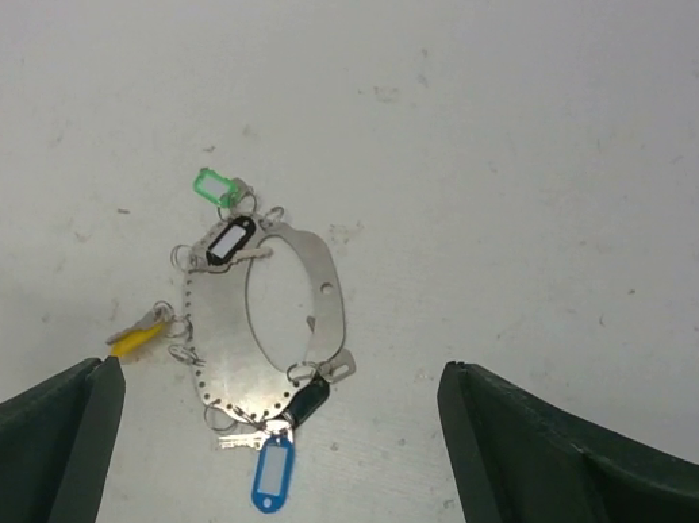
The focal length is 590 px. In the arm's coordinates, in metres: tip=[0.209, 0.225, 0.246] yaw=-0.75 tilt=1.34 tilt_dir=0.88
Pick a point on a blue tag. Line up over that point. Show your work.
Blue tag: pixel (276, 456)
Where the gripper would land: (374, 497)
Offset right in the image ≈ -0.061 m
Offset up in the image ≈ 0.028 m
Image right, in the arm's axes = (cos(yaw), sin(yaw)) = (cos(-0.75), sin(-0.75)) = (0.732, -0.682)
Image up, in the arm's axes = (-sin(yaw), cos(yaw)) = (0.682, 0.732)
Move = offset right * image right + offset up * image up = -0.061 * (0.732, -0.682) + 0.028 * (0.682, 0.732) = (-0.026, 0.062) m
New position = tip + move = (0.209, 0.225) + (-0.026, 0.062) = (0.183, 0.287) m
Length of the move = sqrt((-0.026)^2 + 0.062^2) = 0.067 m
Already lined up (within 0.02 m)? 0.067 >= 0.02, so no
